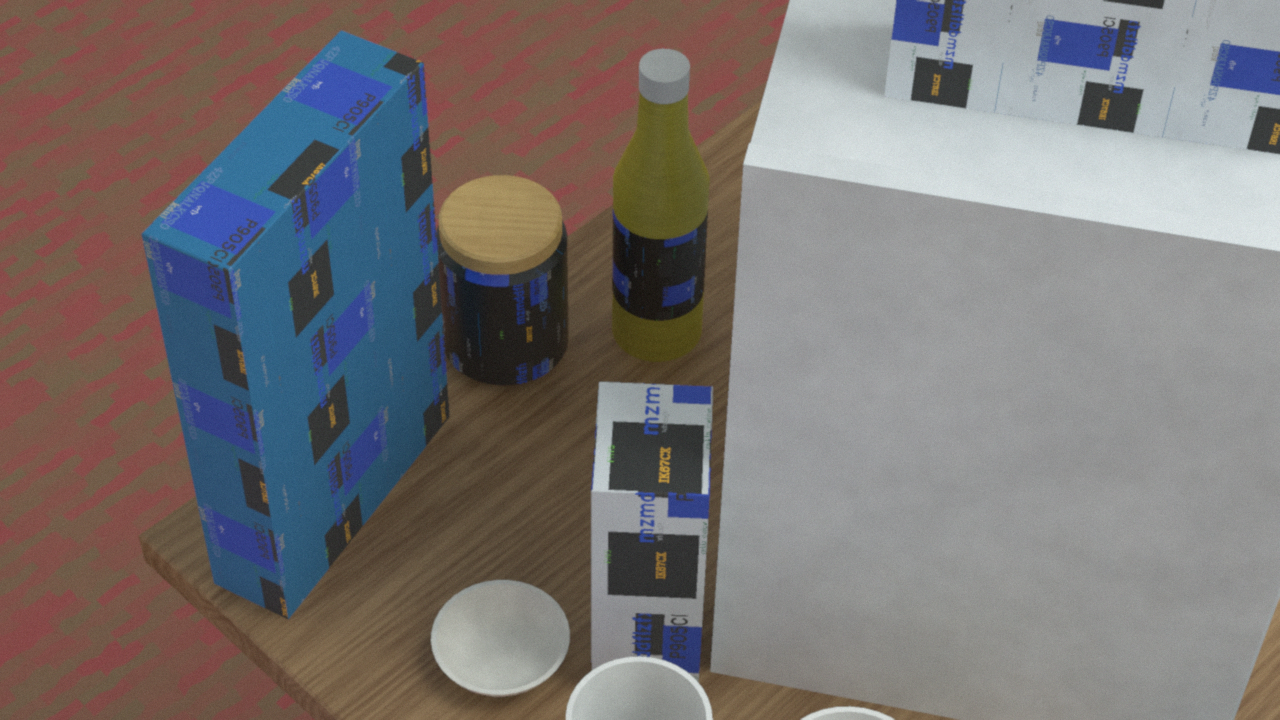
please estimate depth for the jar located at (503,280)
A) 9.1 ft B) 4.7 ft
B)

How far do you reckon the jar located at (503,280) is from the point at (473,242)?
0.1 ft

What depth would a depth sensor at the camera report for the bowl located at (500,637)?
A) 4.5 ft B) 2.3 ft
A)

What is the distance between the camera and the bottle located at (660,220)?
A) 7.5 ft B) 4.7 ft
B)

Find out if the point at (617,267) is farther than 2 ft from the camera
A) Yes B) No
A)

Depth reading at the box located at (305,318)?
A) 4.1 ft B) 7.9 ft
A)

